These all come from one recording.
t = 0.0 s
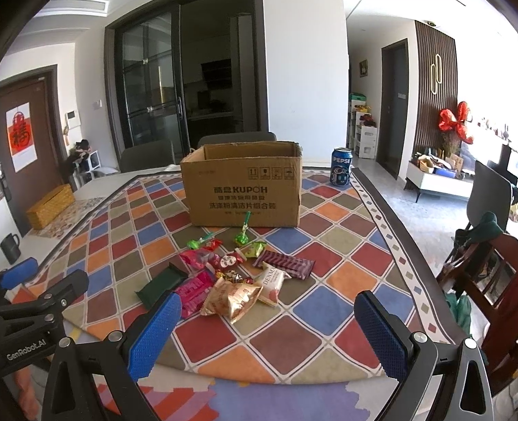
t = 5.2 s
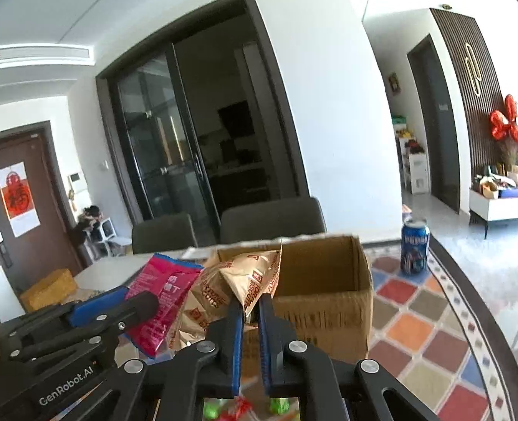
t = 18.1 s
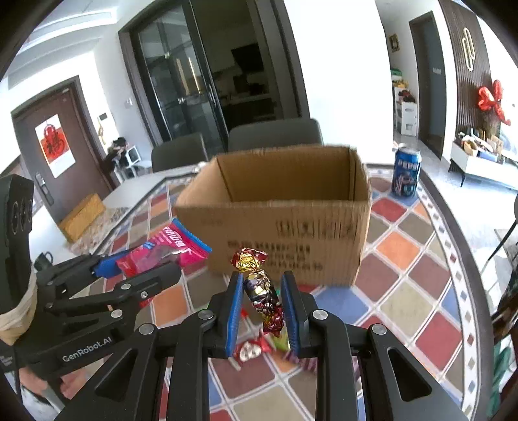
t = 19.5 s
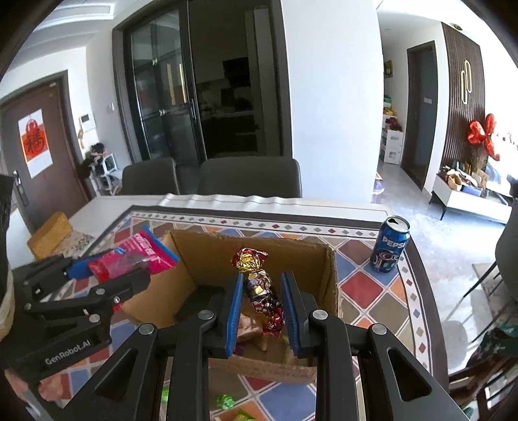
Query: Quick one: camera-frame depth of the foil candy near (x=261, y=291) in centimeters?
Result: 11.4 cm
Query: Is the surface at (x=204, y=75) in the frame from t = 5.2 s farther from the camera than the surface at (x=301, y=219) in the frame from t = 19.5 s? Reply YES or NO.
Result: YES
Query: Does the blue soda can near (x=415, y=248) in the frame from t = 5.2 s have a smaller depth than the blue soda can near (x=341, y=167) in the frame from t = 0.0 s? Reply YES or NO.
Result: YES
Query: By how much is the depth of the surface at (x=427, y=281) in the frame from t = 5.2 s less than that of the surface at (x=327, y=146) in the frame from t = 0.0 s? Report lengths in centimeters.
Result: 116.5 cm
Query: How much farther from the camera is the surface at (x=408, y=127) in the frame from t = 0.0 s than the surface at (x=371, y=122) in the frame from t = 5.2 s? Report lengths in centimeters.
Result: 82.0 cm
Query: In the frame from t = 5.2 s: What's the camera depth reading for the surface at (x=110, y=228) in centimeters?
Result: 198.8 cm
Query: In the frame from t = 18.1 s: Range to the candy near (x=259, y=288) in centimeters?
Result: 11.2 cm
